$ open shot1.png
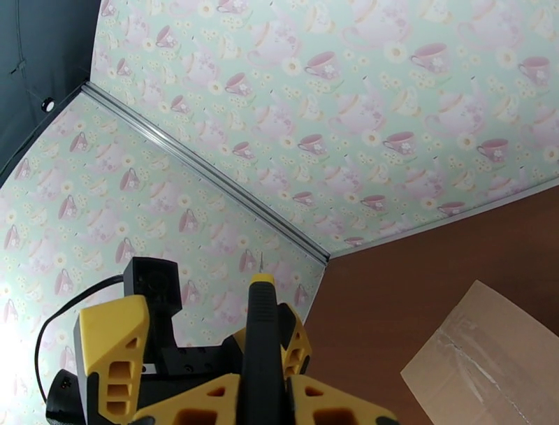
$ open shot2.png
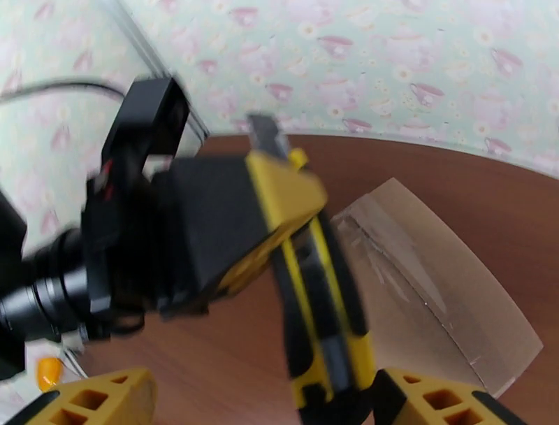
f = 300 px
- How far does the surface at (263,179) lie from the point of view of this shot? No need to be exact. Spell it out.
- Twelve centimetres.
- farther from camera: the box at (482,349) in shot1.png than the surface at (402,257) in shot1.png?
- No.
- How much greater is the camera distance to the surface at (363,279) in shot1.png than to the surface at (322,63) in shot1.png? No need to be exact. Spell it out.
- Twenty-five centimetres.
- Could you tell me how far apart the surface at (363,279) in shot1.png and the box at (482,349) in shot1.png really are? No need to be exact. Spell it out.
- Forty-nine centimetres.
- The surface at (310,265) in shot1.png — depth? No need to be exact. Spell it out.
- Ninety-three centimetres.
